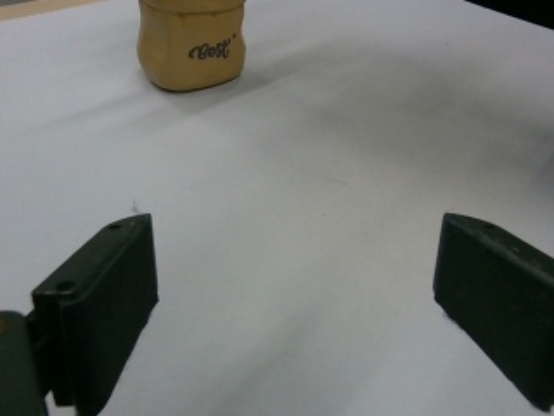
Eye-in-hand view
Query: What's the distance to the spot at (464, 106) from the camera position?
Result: Around 322 mm.
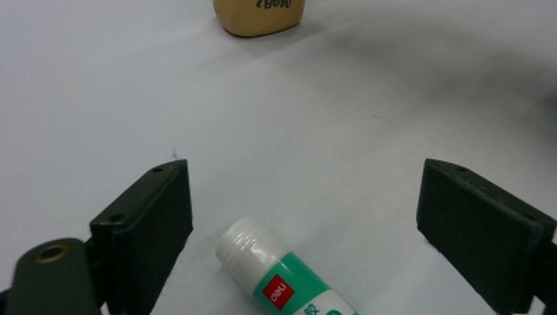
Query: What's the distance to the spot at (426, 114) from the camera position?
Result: Around 221 mm.
